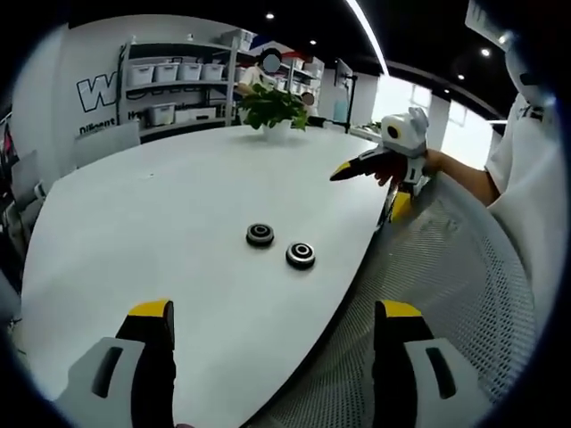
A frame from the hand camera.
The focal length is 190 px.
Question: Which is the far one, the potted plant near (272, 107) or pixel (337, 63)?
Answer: pixel (337, 63)

